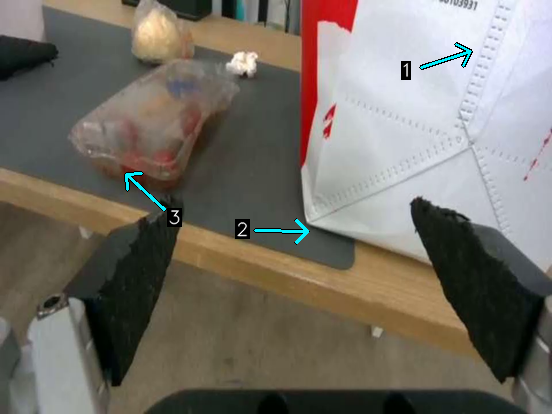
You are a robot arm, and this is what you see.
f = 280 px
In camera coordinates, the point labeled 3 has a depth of 26.8 cm.
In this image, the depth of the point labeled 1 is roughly 18.1 cm.
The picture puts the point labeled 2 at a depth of 27.2 cm.
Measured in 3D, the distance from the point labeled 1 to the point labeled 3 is 29.0 cm.
